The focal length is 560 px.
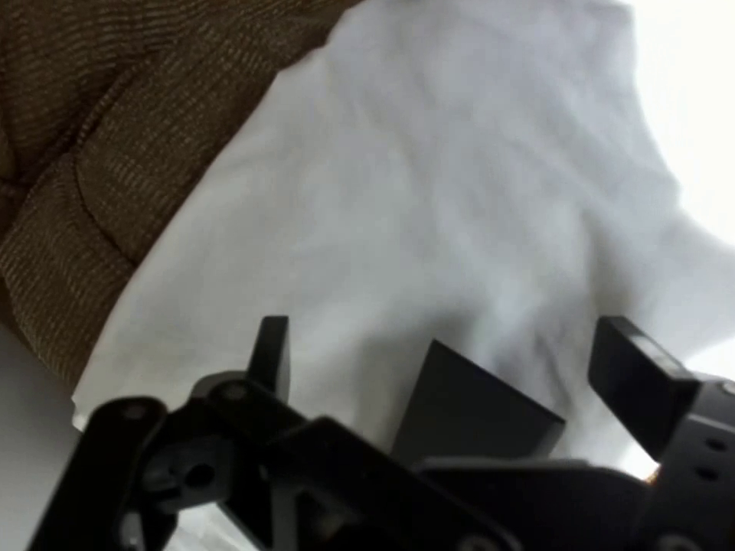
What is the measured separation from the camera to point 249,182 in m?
0.206

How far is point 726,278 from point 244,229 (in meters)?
0.163

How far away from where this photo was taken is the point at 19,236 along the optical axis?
244 millimetres

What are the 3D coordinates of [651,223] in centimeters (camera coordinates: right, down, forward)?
(9.4, -1.7, 19.4)

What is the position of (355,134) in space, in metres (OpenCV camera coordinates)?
(-0.004, -0.050, 0.200)

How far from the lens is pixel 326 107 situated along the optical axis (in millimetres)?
203

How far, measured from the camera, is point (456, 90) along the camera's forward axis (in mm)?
203

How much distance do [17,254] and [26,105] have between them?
0.217 feet

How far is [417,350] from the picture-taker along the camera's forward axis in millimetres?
198

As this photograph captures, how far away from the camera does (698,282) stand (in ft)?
0.620

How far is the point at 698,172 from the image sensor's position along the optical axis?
7.98 inches

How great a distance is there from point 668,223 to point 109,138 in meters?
0.210

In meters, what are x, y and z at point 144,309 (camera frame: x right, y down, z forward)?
(-0.086, 0.013, 0.212)

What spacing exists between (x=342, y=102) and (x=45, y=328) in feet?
0.541

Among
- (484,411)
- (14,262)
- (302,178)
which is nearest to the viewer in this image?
(484,411)

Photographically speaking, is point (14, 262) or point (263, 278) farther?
point (14, 262)

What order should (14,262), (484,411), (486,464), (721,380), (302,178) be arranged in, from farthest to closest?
(14,262) > (302,178) > (484,411) > (721,380) > (486,464)

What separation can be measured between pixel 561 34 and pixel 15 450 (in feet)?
1.241

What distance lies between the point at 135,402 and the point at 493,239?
0.127 meters

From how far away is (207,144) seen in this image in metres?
0.220

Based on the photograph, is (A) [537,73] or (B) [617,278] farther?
(A) [537,73]

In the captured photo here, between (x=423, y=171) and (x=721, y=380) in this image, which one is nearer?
(x=721, y=380)

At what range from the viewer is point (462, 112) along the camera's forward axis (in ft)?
0.657
